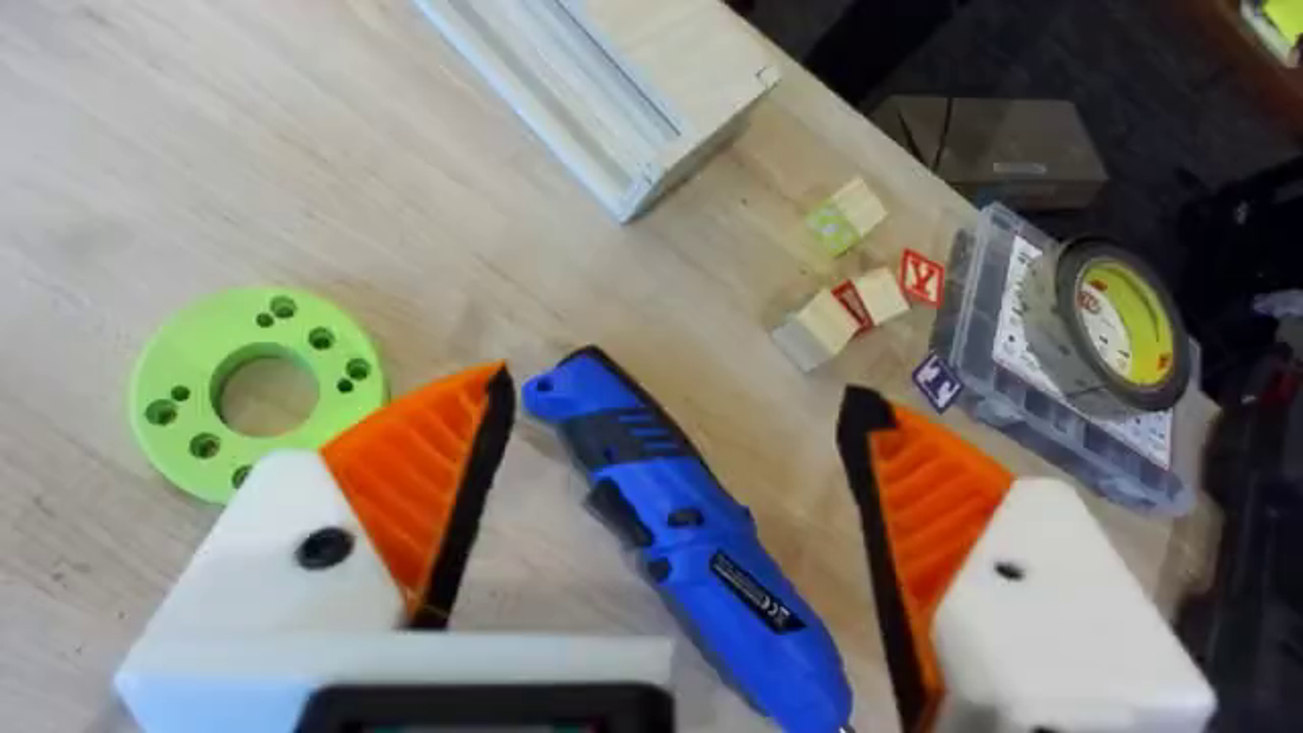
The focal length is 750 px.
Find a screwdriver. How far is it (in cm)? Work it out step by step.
Location: (683, 534)
Edges: (651, 580), (745, 508)
Size in the image = sqrt((745 - 651)^2 + (580 - 508)^2) = 118 px
True size ≈ 5.2 cm
Depth = focal length * true size / size in the image = 750 * 5.2 / 118 = 33.1 cm
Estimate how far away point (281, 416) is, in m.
0.303
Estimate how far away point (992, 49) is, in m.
2.091
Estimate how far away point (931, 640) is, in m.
0.142
